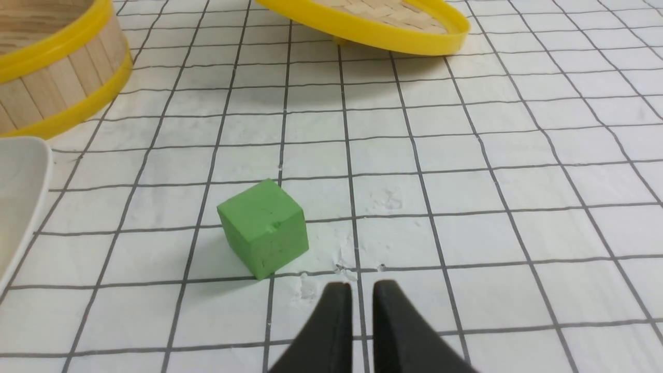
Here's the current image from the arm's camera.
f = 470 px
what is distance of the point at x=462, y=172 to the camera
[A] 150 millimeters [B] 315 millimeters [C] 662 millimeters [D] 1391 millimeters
B
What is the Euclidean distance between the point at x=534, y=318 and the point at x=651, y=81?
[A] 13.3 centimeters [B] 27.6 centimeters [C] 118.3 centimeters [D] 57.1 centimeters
B
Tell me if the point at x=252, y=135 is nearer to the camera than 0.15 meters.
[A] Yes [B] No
B
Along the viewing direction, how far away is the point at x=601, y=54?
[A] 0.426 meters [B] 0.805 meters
A
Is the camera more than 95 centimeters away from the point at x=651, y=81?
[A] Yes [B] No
B
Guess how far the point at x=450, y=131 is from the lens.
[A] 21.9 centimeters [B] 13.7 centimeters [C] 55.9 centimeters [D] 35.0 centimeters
D
